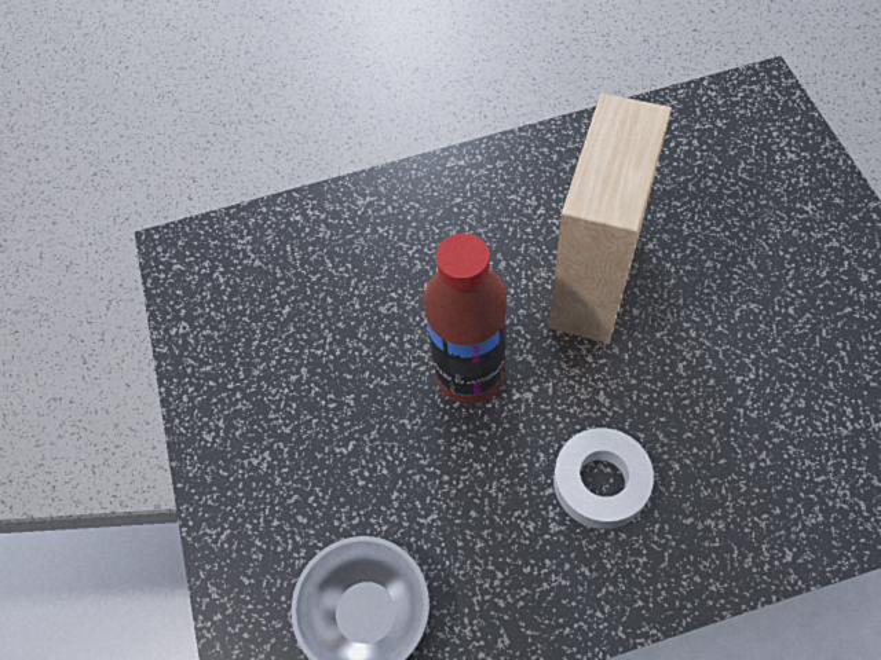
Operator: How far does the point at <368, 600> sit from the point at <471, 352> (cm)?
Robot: 17.1
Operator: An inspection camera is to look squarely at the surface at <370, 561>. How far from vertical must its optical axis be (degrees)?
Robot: 40
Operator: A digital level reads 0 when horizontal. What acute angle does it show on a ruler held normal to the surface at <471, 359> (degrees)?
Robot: 0
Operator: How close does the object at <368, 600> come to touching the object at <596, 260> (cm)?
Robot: 19.7
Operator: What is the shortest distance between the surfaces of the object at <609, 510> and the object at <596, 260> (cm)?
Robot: 7.4
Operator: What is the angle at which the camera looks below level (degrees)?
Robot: 62
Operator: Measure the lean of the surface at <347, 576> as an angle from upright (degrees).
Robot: 60
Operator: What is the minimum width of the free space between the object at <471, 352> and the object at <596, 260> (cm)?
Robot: 4.2
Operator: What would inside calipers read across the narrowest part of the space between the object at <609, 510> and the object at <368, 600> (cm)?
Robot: 10.3
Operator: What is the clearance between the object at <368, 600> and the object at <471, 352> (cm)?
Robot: 11.4
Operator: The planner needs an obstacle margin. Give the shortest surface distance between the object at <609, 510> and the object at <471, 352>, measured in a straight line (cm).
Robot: 6.4
